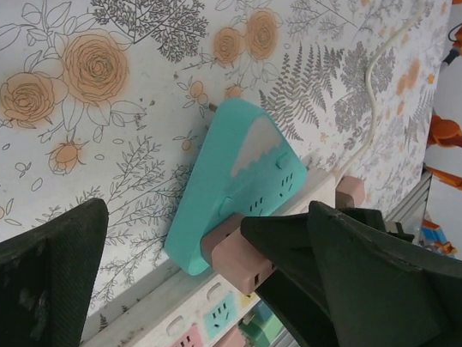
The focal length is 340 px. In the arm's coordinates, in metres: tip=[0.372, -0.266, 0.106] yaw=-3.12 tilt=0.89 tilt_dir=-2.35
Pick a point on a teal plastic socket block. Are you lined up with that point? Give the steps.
Teal plastic socket block: pixel (247, 169)
Where the gripper would land, going straight down: (111, 160)
Offset right in the image ≈ 0.085 m
Offset up in the image ≈ -0.014 m
Image right, in the arm's axes = (cos(yaw), sin(yaw)) = (cos(-3.12), sin(-3.12)) = (-1.000, -0.022)
Image up, in the arm's axes = (-sin(yaw), cos(yaw)) = (0.022, -1.000)
Move = offset right × image right + offset up × image up = 0.085 × (-1.000, -0.022) + (-0.014) × (0.022, -1.000) = (-0.085, 0.012) m
Target = tip + move = (0.372, -0.266) + (-0.085, 0.012) = (0.287, -0.254) m
Distance to move = √((-0.085)² + 0.012²) = 0.086 m
Lined up (within 0.02 m)? 0.086 ≥ 0.02, so no
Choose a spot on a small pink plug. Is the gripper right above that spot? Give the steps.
Small pink plug: pixel (230, 253)
Where the gripper would land, going straight down: (111, 160)
Offset right in the image ≈ 0.052 m
Offset up in the image ≈ -0.062 m
Image right, in the arm's axes = (cos(yaw), sin(yaw)) = (cos(-3.12), sin(-3.12)) = (-1.000, -0.022)
Image up, in the arm's axes = (-sin(yaw), cos(yaw)) = (0.022, -1.000)
Move = offset right × image right + offset up × image up = 0.052 × (-1.000, -0.022) + (-0.062) × (0.022, -1.000) = (-0.053, 0.061) m
Target = tip + move = (0.372, -0.266) + (-0.053, 0.061) = (0.319, -0.205) m
Distance to move = √((-0.053)² + 0.061²) = 0.081 m
Lined up (within 0.02 m)? 0.081 ≥ 0.02, so no
